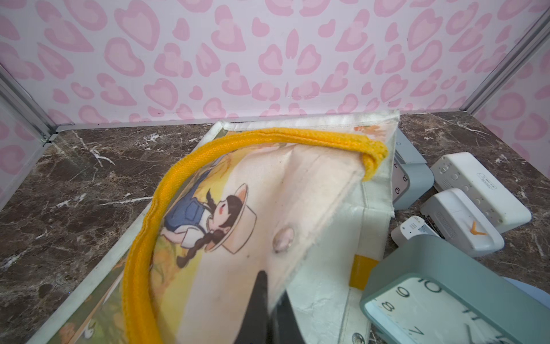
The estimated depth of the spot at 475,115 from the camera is 620 mm.
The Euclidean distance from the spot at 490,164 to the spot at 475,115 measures 261 mm.
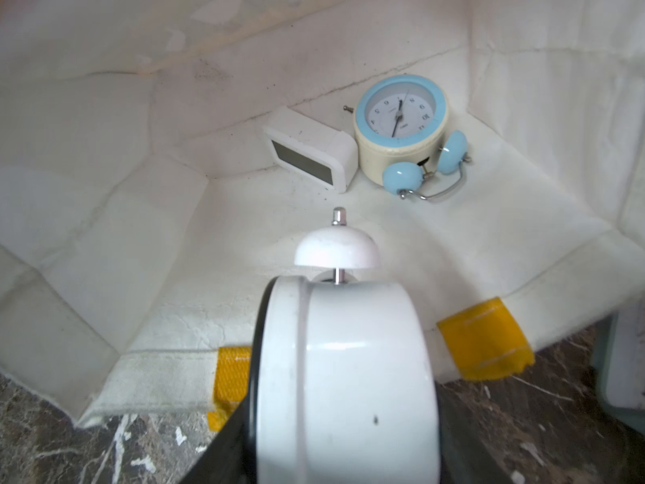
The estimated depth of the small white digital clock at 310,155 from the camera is 235 mm.
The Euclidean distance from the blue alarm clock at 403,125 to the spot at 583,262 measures 156 mm.
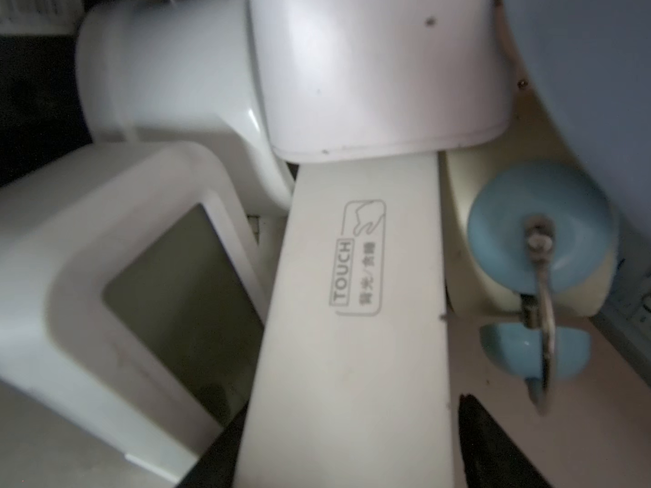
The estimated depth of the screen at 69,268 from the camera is 58 mm.
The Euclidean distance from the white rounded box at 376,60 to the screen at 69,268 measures 66 mm.
